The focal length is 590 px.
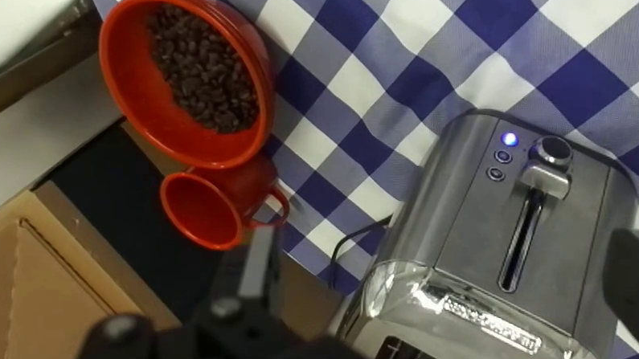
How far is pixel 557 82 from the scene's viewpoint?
41.2cm

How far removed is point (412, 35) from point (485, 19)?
0.06 metres

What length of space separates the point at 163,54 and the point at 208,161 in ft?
0.34

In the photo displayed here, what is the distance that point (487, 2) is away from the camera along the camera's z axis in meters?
0.40

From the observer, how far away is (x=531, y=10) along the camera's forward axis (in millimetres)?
391

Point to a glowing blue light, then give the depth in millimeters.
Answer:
(510,140), 405 millimeters

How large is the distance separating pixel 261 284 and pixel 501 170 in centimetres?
29.2

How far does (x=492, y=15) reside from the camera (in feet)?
1.33

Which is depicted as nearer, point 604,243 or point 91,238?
point 604,243

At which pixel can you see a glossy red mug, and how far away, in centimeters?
(204, 213), 58.5 centimeters

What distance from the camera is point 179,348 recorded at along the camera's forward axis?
0.367 feet

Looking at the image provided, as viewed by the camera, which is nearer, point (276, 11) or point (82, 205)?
point (276, 11)

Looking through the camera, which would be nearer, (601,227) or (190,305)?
(601,227)

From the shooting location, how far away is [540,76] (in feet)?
1.36

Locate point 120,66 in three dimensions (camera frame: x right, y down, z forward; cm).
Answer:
(-17.6, -10.0, 52.3)

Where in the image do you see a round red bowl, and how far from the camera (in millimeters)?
(136, 72), 536 millimeters

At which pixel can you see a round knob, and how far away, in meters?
[553,150], 0.389 meters

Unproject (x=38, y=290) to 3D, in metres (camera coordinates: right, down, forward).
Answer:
(-0.407, 0.161, 0.864)

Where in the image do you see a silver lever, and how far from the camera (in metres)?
(546,181), 0.366 metres

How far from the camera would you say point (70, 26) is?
2.738ft

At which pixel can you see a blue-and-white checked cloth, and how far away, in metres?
(590, 5), 0.373 metres

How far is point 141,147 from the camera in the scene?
3.046ft

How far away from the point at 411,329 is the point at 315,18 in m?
0.26
